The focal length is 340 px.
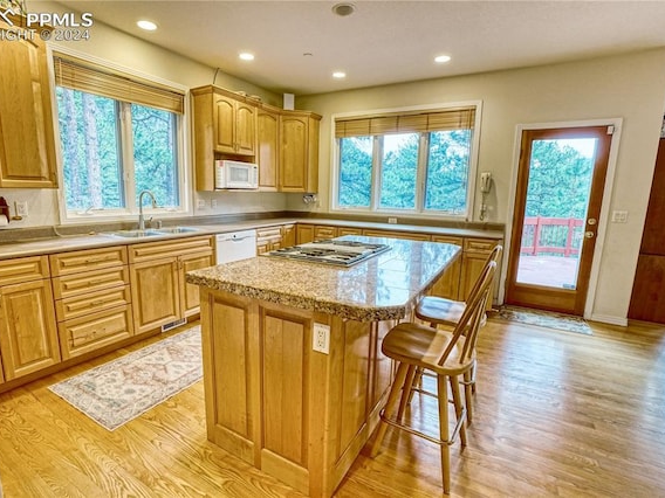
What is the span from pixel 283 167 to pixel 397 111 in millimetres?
1653

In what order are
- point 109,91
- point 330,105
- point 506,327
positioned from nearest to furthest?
point 109,91, point 506,327, point 330,105

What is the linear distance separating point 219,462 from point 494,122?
4157 mm

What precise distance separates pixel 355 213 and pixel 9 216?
12.0ft

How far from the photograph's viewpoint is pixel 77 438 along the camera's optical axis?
1783 millimetres

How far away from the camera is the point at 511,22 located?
109 inches

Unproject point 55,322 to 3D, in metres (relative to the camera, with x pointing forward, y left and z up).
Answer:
(2.29, 1.91, -0.50)

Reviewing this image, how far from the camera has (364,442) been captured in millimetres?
1792

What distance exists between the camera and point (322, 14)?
2.64 m

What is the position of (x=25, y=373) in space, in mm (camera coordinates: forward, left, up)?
(2169, 2013, -816)

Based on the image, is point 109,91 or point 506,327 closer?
point 109,91

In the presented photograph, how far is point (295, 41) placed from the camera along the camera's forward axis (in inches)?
123

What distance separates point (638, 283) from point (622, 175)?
3.89ft

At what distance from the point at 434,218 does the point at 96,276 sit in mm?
3647

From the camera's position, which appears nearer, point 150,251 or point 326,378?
point 326,378

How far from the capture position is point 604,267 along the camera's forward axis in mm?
3725

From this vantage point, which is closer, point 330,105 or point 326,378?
point 326,378

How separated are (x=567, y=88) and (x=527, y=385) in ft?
10.1

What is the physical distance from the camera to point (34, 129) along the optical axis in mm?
2227

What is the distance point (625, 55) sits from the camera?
3.39 meters

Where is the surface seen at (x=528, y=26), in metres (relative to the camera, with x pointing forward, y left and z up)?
(2.81, -1.58, 1.80)

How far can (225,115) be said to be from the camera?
3.71m

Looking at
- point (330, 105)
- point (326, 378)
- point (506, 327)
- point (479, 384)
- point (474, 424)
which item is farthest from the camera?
point (330, 105)
